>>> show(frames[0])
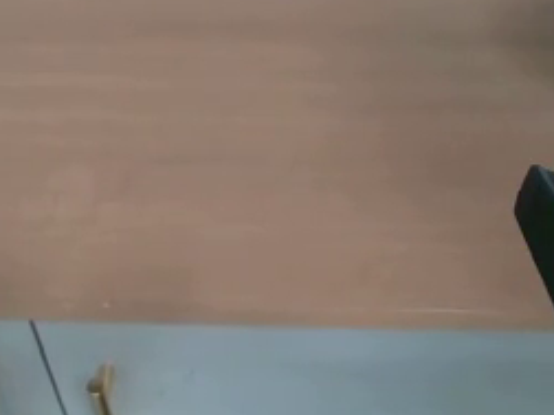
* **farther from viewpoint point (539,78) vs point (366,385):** point (539,78)
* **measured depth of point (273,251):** 0.425 meters
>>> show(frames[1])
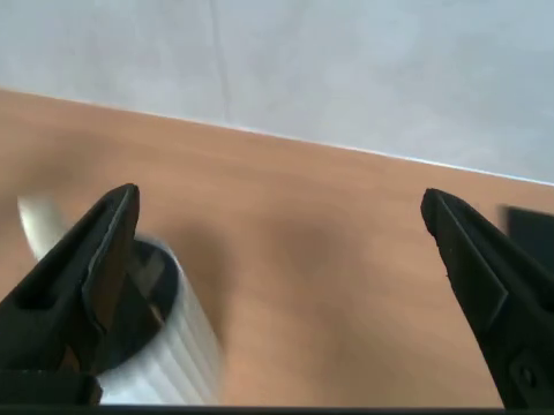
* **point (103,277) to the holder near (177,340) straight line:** 0.230 meters
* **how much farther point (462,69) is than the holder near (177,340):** 0.292 meters
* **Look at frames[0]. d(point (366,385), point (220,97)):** 0.226 meters
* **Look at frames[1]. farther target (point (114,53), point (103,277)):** point (114,53)
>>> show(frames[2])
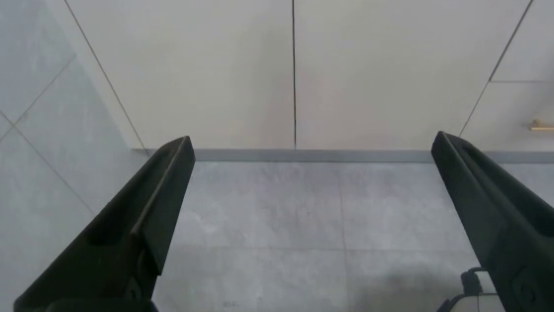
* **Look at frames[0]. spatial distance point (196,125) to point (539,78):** 0.266 meters
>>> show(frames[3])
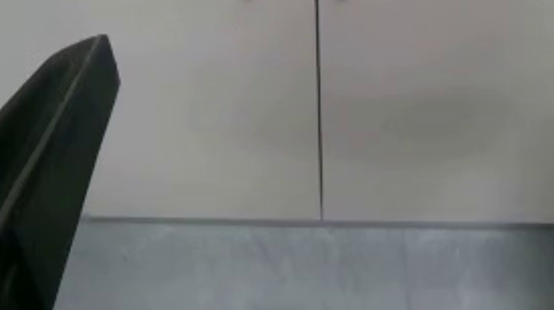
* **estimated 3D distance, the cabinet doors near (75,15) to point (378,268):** 0.628 meters
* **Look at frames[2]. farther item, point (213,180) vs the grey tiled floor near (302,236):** point (213,180)
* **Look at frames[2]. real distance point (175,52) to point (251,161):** 0.436 meters
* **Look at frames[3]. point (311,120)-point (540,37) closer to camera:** point (540,37)
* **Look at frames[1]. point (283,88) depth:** 0.706 meters
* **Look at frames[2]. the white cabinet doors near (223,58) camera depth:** 0.690 meters
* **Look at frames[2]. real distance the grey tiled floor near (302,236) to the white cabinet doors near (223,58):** 0.493 meters
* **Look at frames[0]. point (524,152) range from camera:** 0.501 meters
